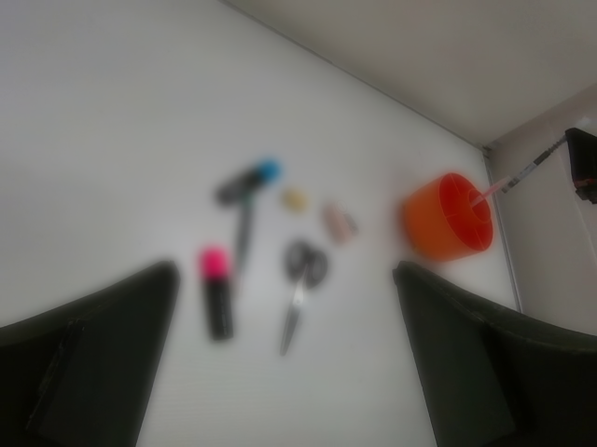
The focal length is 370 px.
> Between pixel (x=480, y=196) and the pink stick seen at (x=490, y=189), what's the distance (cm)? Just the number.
1.9
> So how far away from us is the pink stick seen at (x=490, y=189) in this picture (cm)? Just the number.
60.6
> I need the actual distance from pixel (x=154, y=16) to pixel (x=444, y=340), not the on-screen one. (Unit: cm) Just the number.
60.0
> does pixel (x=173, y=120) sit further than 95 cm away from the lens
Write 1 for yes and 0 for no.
0
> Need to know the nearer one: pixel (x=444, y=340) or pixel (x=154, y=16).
pixel (x=444, y=340)
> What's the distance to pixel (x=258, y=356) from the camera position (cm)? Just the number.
43.5
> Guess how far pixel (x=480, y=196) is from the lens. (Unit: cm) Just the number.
61.7
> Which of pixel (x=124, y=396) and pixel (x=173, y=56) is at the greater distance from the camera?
pixel (x=173, y=56)
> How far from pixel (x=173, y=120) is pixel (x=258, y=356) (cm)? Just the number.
32.3
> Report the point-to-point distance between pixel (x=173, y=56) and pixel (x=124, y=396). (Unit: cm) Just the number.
52.6
